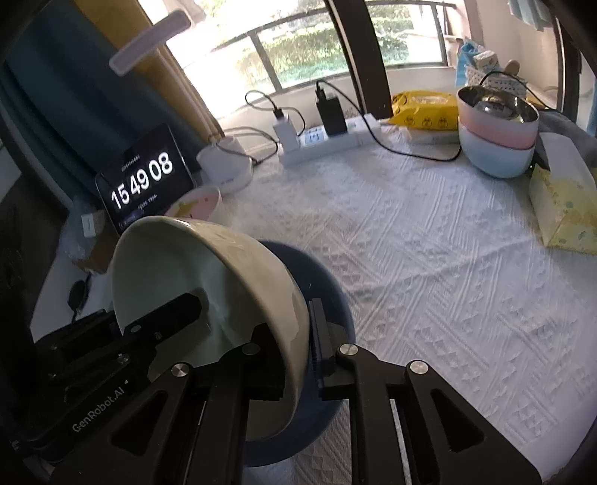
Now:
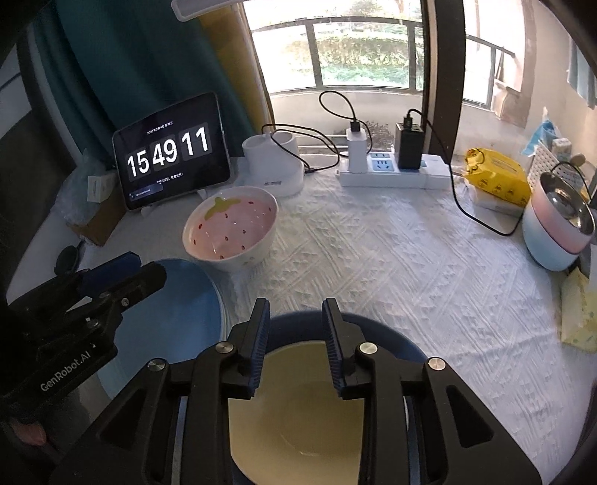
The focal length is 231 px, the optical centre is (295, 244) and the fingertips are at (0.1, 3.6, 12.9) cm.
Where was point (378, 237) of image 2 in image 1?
[314, 197]
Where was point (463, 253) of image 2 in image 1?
[400, 188]
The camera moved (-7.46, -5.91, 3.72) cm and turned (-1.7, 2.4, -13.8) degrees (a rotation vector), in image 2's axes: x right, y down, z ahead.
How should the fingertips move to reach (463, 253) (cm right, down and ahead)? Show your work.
Same point in image 1: (400, 188)
Lens distortion: too large to triangulate
Depth by eye ~ 23.3 cm
Right of the camera ~ 21.2 cm
Down from the camera ~ 1.2 cm
Offset = (right, down, depth) - fingertips = (21.2, 1.2, 23.3) - (0.1, 3.6, 12.9) = (21.1, -2.4, 10.4) cm
Is that point where the fingertips would close? no
